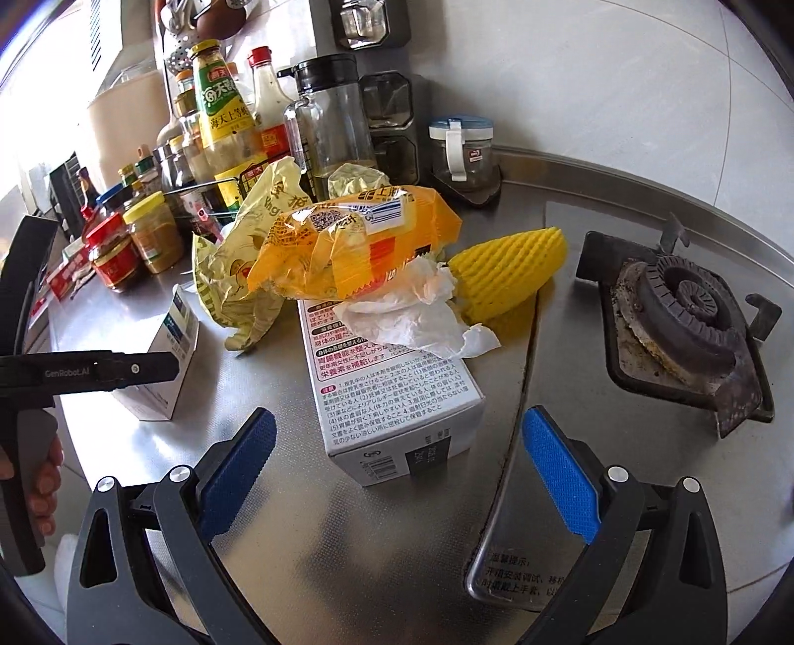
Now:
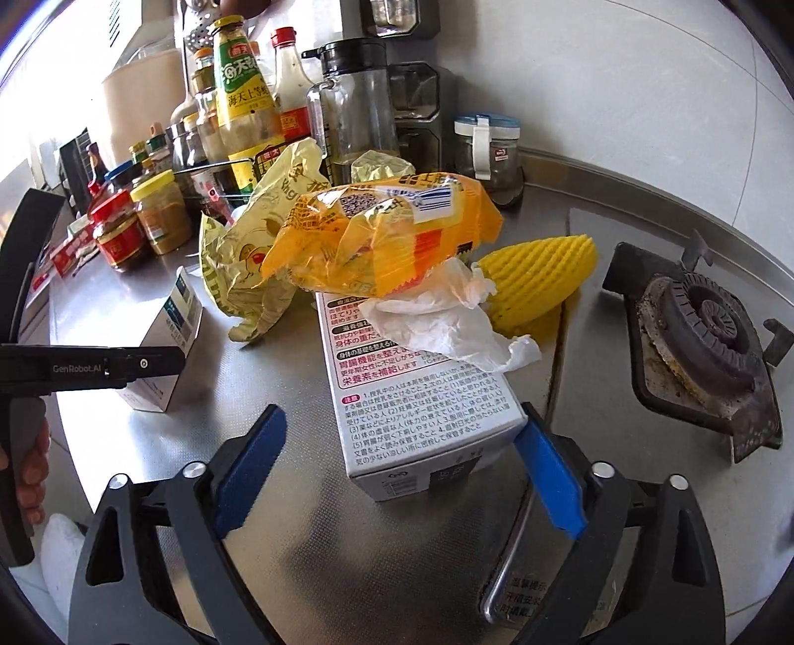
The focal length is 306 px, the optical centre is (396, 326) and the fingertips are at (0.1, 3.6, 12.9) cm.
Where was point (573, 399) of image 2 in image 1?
[549, 385]
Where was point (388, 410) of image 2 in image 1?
[360, 396]
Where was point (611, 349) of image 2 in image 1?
[587, 335]
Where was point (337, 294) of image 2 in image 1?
[315, 300]
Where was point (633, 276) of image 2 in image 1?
[605, 263]
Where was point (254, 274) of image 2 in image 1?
[244, 287]
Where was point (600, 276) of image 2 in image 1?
[573, 266]
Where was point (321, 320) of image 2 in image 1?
[302, 323]
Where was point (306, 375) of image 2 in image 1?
[296, 377]
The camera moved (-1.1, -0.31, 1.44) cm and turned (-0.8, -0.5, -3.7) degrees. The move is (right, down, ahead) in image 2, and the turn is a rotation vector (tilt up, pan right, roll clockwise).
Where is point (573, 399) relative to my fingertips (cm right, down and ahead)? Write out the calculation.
Match in image 1: (549, 385)
Lens distortion: too large to triangulate
Depth by eye ≈ 13.8 cm
Right of the camera ≈ 9.3 cm
Down from the camera ≈ 3.8 cm
From the fingertips = (right, down, depth) − fingertips = (9.3, 3.8, 13.8) − (0.1, 3.6, 12.9) = (9.2, 0.2, 0.9) cm
Is that point where the fingertips would close? no
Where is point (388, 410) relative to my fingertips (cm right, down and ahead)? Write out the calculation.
Match in image 1: (360, 396)
Lens distortion: small
Corrected for the turn = (360, 396) rotated by (0.8, 0.5, 3.7) degrees = (359, 389)
Disparity in x = 359 − 388 = -29 px
Pixels from centre = 359 − 396 = -37 px
Depth = (focal length × move right − pixels from centre × move ahead) ÷ disparity = (306 × (-1.1) − (-37) × 1.44) ÷ (-29) = (-336.6 − (-53.28)) ÷ (-29) = -283.32 ÷ (-29) = 9.8 cm
Right of the camera = (x − centre x) × depth ÷ focal length = (388 − 396) × 9.8 ÷ 306 = -0.3 cm
Down from the camera = (y − centre y) × depth ÷ focal length = (410 − 326) × 9.8 ÷ 306 = 2.7 cm
From the fingertips = (right, down, depth) − fingertips = (-0.3, 2.7, 9.8) − (0.1, 3.6, 12.9) = (-0.4, -0.9, -3.1) cm
Is that point where the fingertips would close? maybe
